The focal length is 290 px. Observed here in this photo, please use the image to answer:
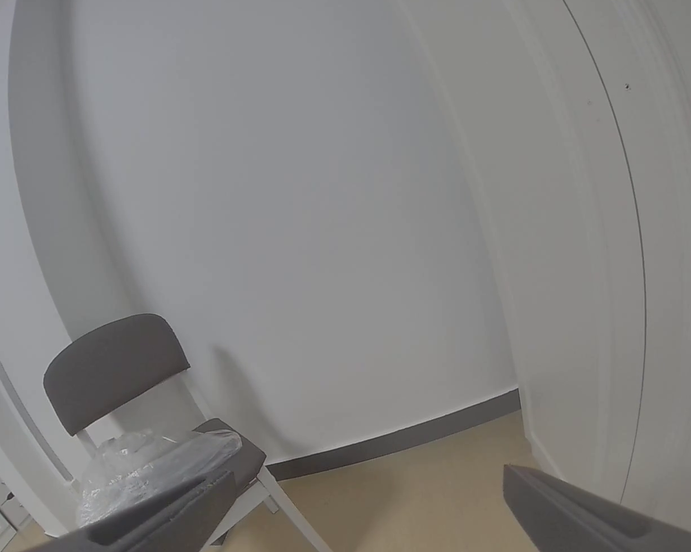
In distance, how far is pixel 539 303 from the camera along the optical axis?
1.353ft

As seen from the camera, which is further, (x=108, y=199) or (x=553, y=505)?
(x=108, y=199)

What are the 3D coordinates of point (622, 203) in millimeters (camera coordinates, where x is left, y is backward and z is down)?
(-235, -189, -74)

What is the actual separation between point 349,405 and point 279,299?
1.334ft

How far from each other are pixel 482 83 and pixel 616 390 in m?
0.431

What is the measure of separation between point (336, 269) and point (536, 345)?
53.9 centimetres

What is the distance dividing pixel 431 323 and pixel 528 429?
0.399 meters

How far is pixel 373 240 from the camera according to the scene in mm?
799

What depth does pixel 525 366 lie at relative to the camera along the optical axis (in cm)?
53.2

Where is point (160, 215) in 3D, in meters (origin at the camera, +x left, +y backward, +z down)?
(0.575, -0.834, -0.205)

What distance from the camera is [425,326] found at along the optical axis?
822 mm

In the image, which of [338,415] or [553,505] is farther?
[338,415]

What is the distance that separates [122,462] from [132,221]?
0.728 m

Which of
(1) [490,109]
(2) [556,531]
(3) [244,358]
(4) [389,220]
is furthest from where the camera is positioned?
(3) [244,358]

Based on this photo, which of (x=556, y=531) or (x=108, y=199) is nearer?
(x=556, y=531)

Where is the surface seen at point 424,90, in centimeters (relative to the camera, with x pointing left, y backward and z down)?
(-20.1, -71.8, -50.7)

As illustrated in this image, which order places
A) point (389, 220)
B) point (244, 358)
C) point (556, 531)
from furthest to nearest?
point (244, 358) → point (389, 220) → point (556, 531)

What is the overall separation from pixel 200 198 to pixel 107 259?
1.369 ft

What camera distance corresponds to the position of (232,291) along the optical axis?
853mm

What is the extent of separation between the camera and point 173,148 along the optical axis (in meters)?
0.797

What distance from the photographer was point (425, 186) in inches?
30.10

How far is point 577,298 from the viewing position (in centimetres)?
29.8

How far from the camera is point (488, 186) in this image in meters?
0.465
